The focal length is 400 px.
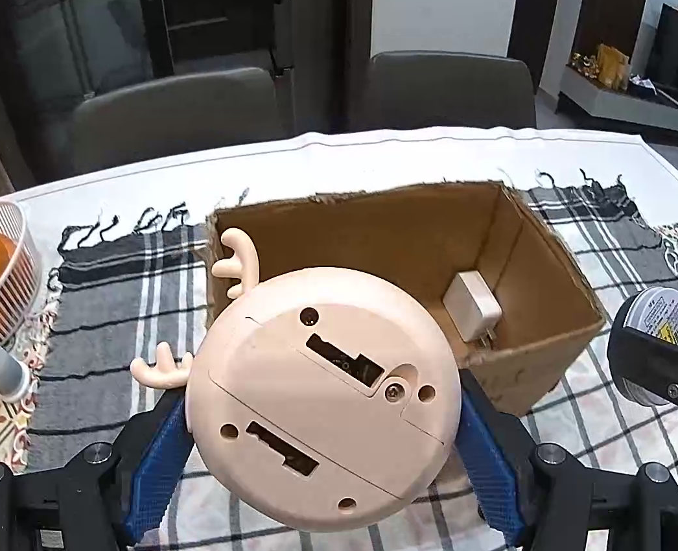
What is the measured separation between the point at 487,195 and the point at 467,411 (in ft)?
0.81

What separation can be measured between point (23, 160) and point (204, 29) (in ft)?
6.67

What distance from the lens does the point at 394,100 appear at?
2.175 ft

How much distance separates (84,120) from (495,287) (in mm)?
655

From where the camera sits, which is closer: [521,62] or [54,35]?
[521,62]

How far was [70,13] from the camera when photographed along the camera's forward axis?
0.96 m

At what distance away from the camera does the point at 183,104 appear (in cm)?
57.0

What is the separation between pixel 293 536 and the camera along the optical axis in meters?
0.26

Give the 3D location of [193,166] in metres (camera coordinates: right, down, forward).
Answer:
(-0.223, -0.168, 0.569)

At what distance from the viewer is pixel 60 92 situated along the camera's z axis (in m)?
1.18

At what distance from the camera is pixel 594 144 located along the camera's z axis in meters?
0.67

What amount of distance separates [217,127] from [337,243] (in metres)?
0.41

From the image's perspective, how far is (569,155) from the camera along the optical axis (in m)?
0.63

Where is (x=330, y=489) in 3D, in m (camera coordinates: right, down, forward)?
(-0.002, 0.051, 0.085)

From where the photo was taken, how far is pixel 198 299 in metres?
0.40

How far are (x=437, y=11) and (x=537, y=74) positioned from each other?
1925 millimetres

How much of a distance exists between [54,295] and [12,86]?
4.706 ft

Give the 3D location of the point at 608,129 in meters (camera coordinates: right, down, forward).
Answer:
(1.870, -0.994, 2.152)

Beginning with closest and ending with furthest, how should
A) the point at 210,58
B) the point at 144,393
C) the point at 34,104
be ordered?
the point at 144,393 → the point at 34,104 → the point at 210,58

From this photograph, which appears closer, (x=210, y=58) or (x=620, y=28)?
(x=620, y=28)

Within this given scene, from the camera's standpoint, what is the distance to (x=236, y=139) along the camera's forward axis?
61.1 centimetres

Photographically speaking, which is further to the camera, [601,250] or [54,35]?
[54,35]

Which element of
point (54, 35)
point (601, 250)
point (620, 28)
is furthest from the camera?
point (620, 28)
